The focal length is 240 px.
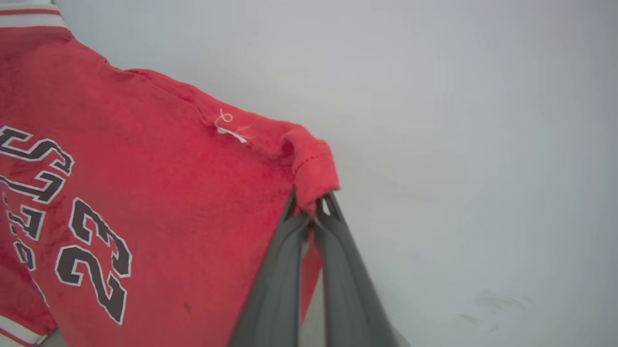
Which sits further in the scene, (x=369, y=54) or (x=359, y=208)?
(x=359, y=208)

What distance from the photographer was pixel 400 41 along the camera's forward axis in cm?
34.5

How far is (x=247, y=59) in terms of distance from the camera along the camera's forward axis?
0.462 meters

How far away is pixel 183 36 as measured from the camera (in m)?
0.500

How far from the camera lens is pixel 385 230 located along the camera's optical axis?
516mm

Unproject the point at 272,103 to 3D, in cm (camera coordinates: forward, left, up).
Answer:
(48.3, 6.9, 13.8)

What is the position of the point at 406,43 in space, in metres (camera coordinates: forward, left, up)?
(0.344, -0.146, 0.187)

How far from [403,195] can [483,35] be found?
0.280 metres

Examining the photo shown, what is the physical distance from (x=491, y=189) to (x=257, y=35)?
491 millimetres

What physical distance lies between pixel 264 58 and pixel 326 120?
16.6 cm

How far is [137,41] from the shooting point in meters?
0.561

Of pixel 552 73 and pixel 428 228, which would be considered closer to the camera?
pixel 552 73

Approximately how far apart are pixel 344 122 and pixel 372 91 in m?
0.073

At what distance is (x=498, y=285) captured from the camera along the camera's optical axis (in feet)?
1.536

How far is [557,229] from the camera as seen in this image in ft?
1.223

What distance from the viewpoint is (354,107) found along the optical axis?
0.422 metres

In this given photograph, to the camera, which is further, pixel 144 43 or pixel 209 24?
pixel 144 43

